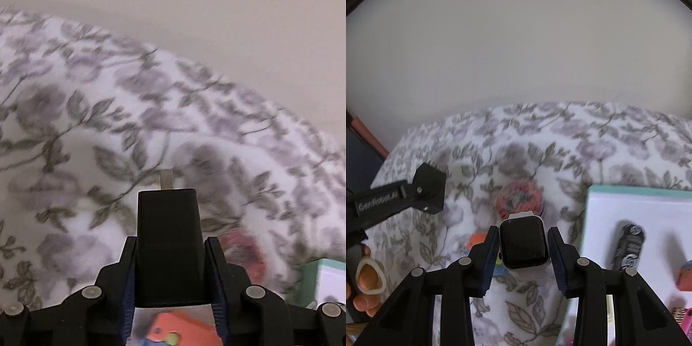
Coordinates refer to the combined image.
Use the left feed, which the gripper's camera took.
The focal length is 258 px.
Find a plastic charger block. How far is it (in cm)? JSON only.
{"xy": [166, 252], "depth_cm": 10.2}
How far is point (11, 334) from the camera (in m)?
0.055
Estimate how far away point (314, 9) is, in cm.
26.0
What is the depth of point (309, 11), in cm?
26.7
